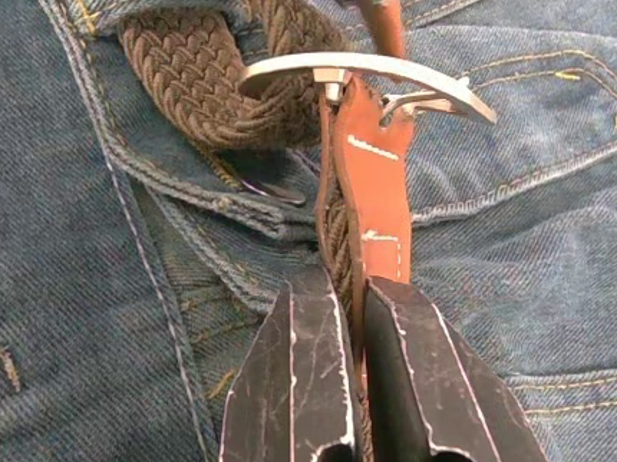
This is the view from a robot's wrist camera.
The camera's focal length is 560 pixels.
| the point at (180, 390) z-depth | 12.7 centimeters |
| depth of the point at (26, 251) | 13.1 centimeters |
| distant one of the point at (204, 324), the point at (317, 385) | The point at (204, 324) |
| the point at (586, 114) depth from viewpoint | 19.7 centimeters |
